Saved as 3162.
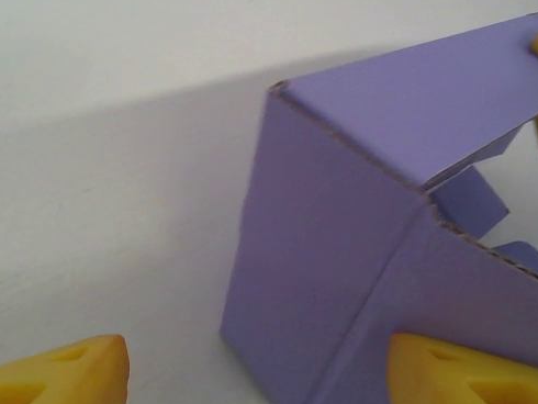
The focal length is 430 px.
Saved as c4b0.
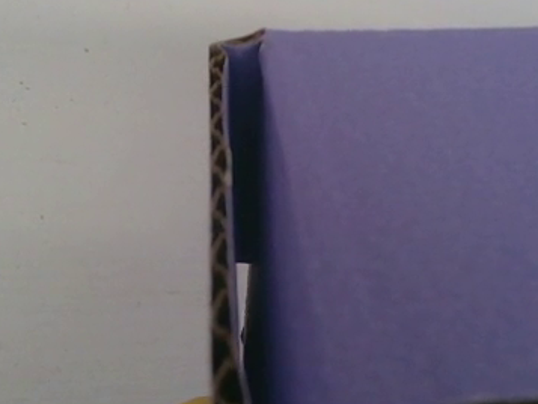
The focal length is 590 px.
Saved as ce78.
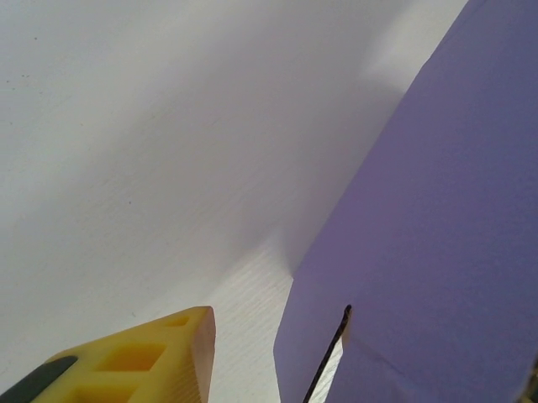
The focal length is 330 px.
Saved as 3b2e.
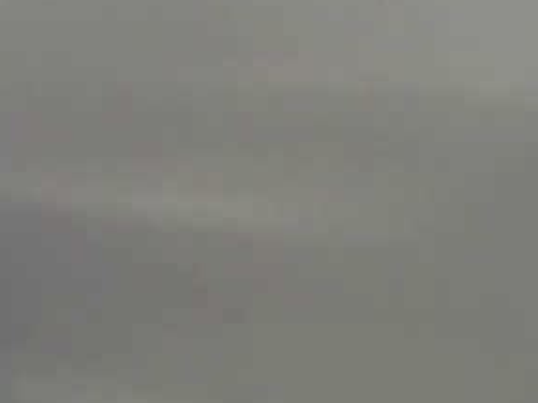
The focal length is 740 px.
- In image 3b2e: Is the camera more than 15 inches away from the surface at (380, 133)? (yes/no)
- No
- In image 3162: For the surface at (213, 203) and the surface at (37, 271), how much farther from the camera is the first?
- 1.9 inches
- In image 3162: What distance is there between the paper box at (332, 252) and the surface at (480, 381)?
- 1.4 inches
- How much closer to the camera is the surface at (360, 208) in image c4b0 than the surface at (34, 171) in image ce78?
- 5.6 inches
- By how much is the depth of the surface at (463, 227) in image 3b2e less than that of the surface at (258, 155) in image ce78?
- 2.0 inches
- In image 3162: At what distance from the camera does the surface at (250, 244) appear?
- 4.6 inches
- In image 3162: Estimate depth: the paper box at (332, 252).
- 3.8 inches
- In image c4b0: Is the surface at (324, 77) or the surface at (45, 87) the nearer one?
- The surface at (324, 77)
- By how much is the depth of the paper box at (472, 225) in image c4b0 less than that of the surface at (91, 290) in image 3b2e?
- 5.1 inches
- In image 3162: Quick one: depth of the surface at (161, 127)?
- 7.8 inches
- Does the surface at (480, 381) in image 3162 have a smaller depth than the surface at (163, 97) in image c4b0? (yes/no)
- Yes
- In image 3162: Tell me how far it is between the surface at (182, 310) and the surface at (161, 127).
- 3.4 inches
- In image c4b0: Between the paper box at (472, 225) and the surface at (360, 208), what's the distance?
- 0.5 inches
